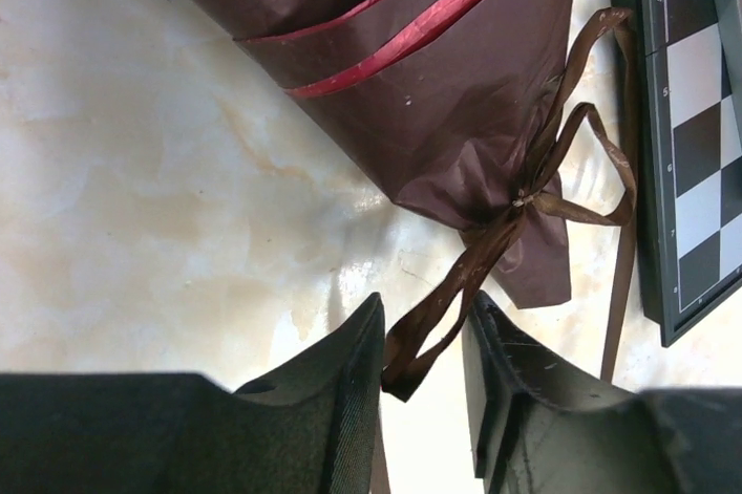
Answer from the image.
Checking the bouquet @ column 428, row 73 against the thin brown ribbon @ column 406, row 365, the one nearer my gripper is the thin brown ribbon.
Along the gripper's pointing direction, the chessboard @ column 716, row 234 lies ahead of the fingertips by 8.0 cm.
Laterally, the chessboard @ column 716, row 234 lies away from the gripper tips by 15.6 cm right.
